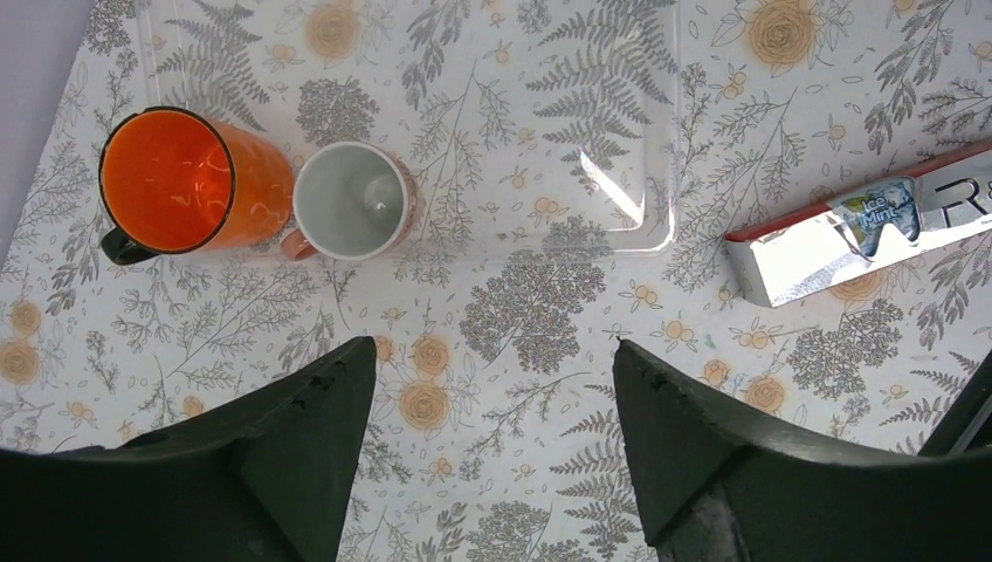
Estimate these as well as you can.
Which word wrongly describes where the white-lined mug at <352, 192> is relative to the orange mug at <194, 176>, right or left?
left
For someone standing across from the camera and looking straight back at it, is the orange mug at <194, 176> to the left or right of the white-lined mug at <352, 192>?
right
